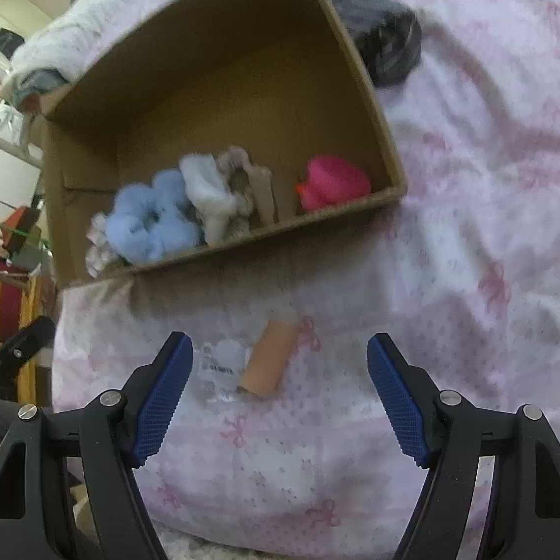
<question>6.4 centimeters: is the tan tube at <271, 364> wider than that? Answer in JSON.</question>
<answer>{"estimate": false}</answer>
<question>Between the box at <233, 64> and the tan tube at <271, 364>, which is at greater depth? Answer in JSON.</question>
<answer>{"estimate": "box"}</answer>
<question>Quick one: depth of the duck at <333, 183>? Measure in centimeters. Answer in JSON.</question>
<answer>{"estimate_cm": 18.6}</answer>
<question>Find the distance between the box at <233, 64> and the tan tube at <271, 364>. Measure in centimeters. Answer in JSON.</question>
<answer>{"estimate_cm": 25.7}</answer>
